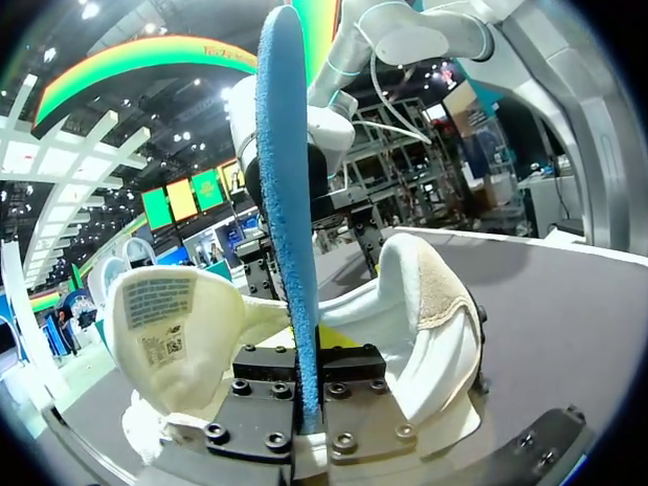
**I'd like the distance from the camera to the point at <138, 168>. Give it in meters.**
4.628 meters

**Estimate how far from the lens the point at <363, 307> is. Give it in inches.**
4.9 inches

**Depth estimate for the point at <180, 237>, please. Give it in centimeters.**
575.3 centimeters

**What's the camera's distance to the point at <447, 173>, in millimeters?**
2322 millimeters

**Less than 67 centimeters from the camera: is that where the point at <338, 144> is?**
yes

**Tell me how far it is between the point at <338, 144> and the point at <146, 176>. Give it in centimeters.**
801.1 centimeters

